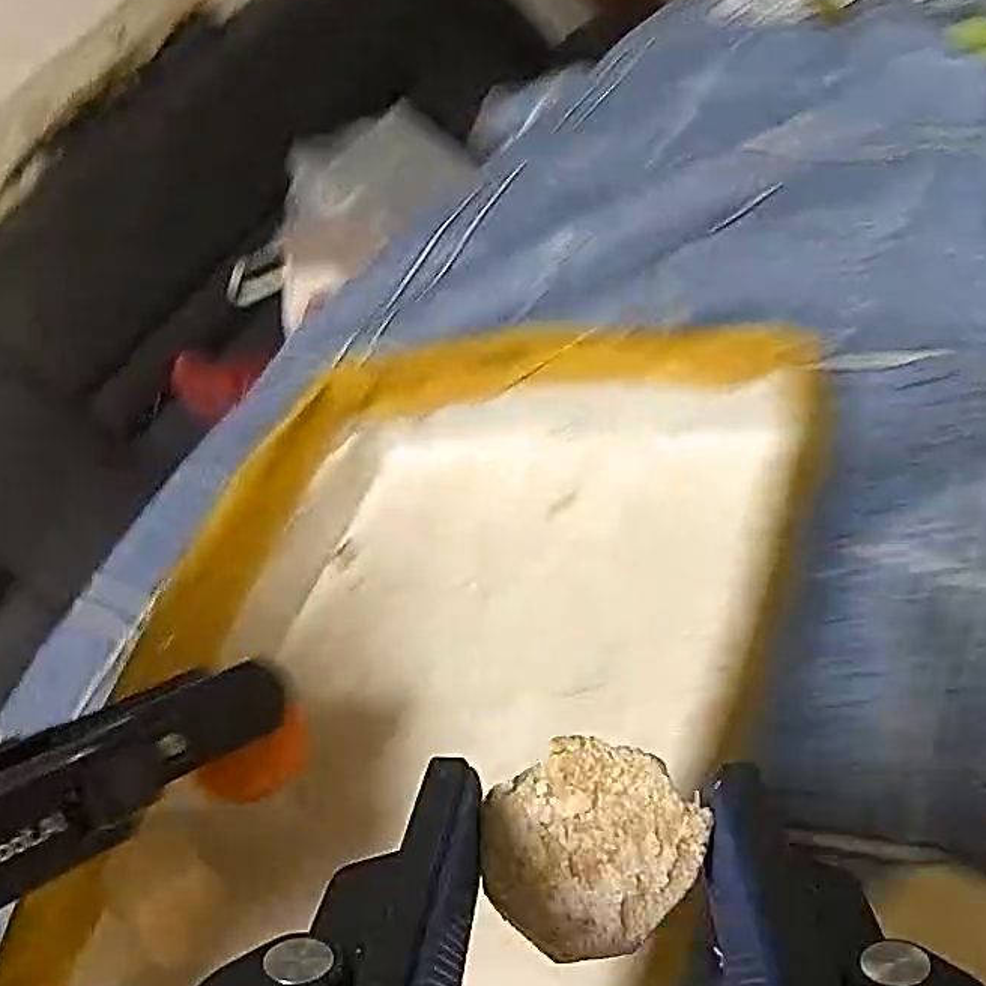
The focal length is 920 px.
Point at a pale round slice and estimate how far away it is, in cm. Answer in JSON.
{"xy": [592, 848], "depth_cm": 11.0}
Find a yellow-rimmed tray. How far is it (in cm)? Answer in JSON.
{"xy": [484, 549], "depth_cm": 29.7}
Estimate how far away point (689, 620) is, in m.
0.24
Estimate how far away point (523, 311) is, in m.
0.37
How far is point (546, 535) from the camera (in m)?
0.29
